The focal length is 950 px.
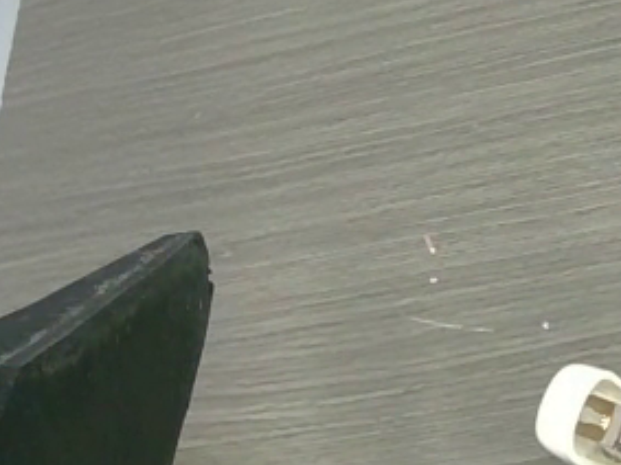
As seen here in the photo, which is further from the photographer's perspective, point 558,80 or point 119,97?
point 119,97

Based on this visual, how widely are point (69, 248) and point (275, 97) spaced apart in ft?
0.417

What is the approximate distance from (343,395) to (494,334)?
7.1cm

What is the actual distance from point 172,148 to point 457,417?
0.212 meters

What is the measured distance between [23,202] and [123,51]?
3.87 inches

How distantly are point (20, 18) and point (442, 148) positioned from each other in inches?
11.26

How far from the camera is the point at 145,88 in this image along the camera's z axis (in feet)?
1.761

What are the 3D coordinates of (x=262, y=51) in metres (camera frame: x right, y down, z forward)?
(-0.024, -0.098, 0.518)

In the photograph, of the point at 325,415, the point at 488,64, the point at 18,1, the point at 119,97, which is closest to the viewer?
the point at 325,415

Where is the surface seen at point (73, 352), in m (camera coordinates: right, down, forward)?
(-0.025, 0.013, 0.111)

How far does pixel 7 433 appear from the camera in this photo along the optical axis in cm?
9.8

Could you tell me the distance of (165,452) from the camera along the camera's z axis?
139 millimetres

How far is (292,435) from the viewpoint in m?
0.424

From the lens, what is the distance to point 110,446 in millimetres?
121

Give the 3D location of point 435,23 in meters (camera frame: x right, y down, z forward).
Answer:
(0.065, -0.109, 0.483)

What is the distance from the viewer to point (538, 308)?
0.403 meters

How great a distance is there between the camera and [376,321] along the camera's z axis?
16.91 inches

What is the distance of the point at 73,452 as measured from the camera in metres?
0.111

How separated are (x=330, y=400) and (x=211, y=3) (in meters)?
0.244

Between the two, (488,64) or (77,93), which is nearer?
(488,64)

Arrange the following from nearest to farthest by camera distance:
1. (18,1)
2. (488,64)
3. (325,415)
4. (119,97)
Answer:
1. (325,415)
2. (488,64)
3. (119,97)
4. (18,1)

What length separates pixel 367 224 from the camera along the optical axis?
45.1 cm
